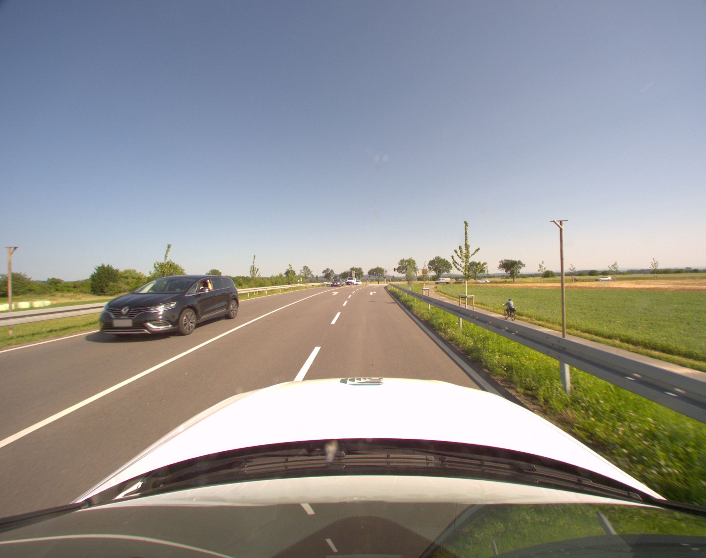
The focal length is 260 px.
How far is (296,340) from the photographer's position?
648cm

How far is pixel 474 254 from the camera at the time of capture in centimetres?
1349

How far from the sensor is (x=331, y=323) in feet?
29.4

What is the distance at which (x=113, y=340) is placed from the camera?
6604 millimetres

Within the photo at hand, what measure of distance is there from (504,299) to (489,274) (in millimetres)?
47154

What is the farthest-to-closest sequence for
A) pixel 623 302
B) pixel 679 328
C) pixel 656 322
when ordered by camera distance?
1. pixel 623 302
2. pixel 656 322
3. pixel 679 328

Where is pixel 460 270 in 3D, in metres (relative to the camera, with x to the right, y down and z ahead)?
(5.76, -0.39, 14.86)

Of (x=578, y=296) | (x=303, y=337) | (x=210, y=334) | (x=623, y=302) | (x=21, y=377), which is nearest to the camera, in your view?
(x=21, y=377)

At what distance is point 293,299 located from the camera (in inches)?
755

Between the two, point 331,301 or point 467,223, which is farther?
point 331,301

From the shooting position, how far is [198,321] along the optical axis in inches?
308

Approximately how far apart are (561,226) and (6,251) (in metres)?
18.5

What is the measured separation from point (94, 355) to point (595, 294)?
48523 mm

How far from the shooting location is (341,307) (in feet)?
45.6

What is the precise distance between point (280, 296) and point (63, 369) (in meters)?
18.2

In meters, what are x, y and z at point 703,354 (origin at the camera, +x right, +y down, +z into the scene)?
(13.62, 2.99, 10.40)

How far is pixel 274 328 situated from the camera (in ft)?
26.5

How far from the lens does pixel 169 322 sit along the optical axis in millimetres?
7075

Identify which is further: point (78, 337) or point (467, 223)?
point (467, 223)

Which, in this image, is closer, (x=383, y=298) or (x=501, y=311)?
(x=383, y=298)

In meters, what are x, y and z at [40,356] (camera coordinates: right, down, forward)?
(-6.37, 1.56, 5.31)

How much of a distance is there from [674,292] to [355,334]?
173 ft

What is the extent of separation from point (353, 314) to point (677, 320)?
22.2 metres
